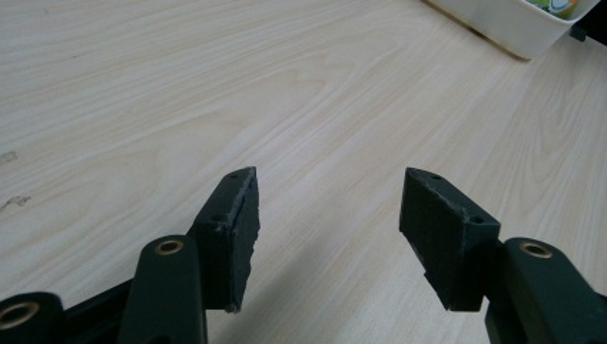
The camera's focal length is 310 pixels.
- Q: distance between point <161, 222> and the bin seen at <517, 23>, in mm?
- Around 396 millimetres.
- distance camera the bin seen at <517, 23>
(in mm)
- Depth: 332 millimetres.
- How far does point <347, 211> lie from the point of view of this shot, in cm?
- It's about 18 centimetres away.
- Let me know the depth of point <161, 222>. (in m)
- I'd say 0.15 metres.
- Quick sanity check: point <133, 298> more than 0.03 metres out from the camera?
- Yes.
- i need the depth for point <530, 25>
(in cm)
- Looks like 33 centimetres.
